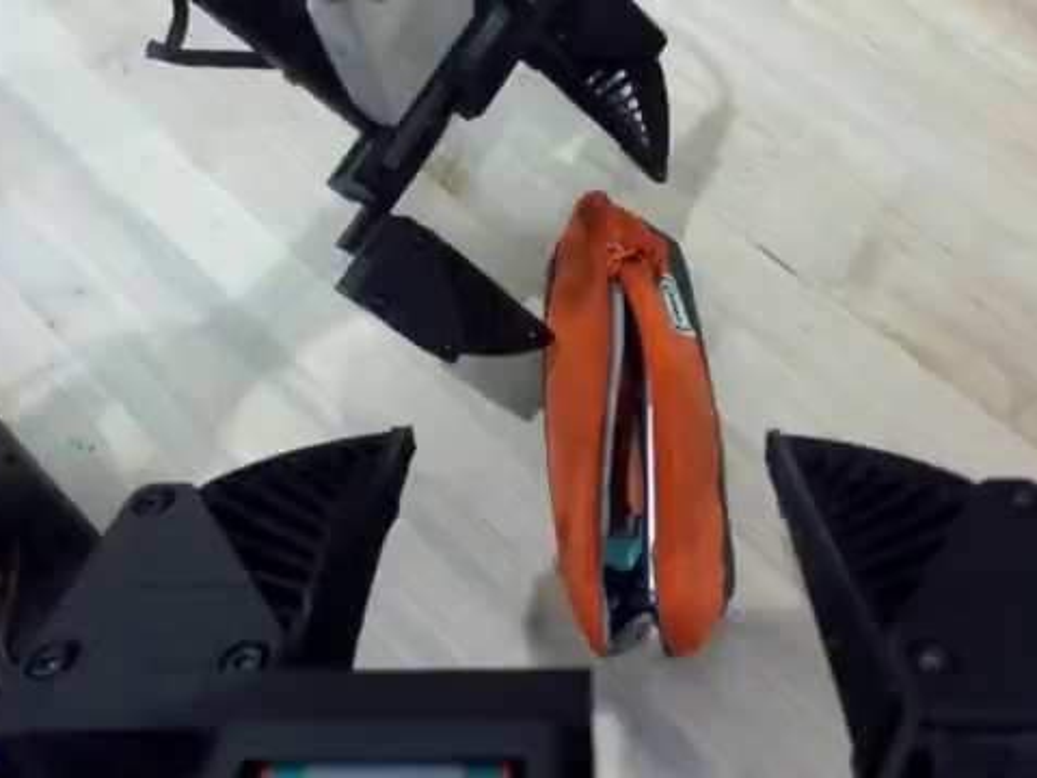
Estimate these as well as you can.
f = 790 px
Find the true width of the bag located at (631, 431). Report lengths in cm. Approximately 8.5 cm.
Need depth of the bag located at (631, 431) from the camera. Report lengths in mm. Approximately 375 mm.
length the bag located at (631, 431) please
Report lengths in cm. Approximately 20.5 cm.
